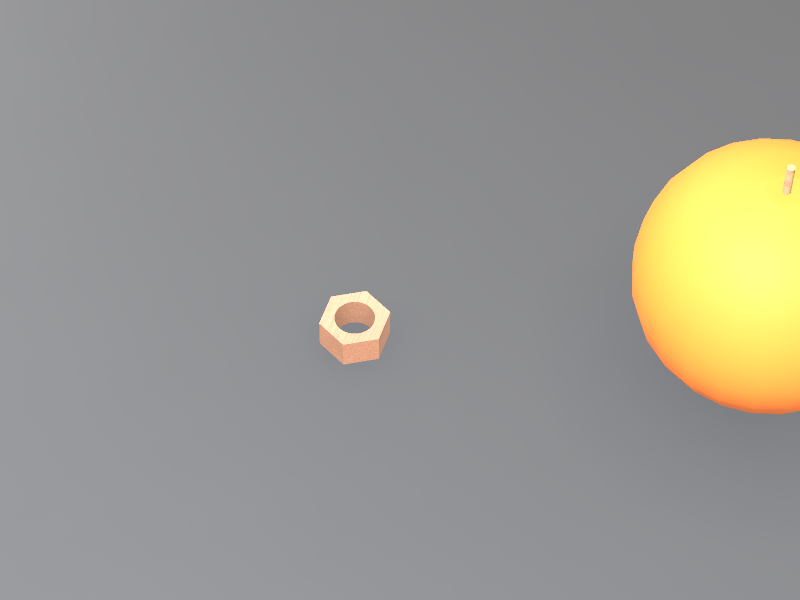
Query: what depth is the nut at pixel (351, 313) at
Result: 78.6 centimetres
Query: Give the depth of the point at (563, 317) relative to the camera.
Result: 79.1 centimetres
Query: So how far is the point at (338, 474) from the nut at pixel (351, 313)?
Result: 5.8 centimetres
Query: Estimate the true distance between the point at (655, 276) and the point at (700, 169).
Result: 3.5 centimetres
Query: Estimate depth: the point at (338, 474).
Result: 75.3 centimetres
